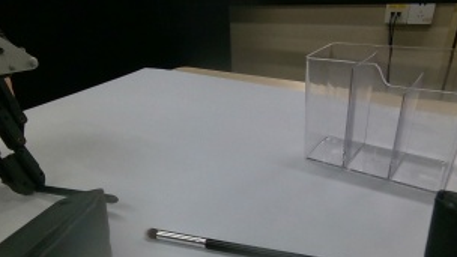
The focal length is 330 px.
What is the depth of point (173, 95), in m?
0.536
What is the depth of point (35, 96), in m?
0.851
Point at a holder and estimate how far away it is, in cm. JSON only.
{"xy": [391, 93], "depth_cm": 24.8}
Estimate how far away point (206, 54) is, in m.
1.339
